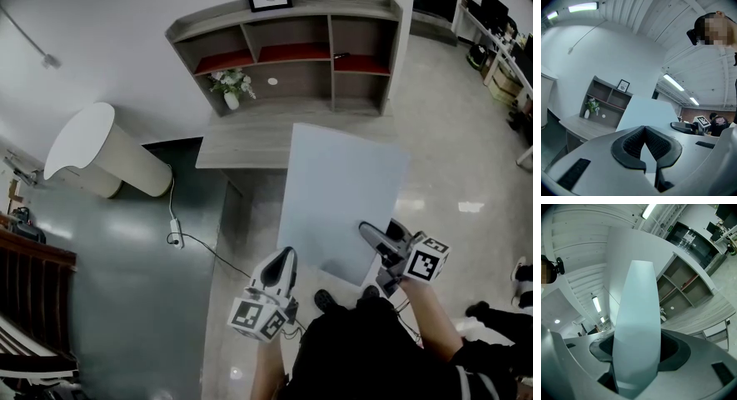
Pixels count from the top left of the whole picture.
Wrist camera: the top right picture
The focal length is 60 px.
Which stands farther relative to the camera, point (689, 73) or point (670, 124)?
point (689, 73)

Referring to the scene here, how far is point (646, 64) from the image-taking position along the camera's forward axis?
105.7 cm

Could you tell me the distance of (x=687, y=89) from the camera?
2552mm

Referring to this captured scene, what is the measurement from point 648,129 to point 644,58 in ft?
4.244

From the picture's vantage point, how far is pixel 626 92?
935 millimetres

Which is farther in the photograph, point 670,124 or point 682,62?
point 682,62

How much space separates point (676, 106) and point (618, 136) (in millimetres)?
6042

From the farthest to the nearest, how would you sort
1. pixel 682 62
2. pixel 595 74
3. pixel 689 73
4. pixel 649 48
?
pixel 689 73
pixel 682 62
pixel 649 48
pixel 595 74

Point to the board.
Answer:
[647, 113]

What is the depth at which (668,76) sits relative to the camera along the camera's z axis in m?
1.736

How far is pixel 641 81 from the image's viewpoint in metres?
1.022

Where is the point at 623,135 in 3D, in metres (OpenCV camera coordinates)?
(-0.022, 0.052, 0.072)

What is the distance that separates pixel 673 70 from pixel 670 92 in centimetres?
213.9

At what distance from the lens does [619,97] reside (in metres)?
0.896

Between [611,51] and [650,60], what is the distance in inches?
31.20

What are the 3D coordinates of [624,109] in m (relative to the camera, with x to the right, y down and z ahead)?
(-0.197, 0.164, 0.799)

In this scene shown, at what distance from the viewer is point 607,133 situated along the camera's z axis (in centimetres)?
61.4

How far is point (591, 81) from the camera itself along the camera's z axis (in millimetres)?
646
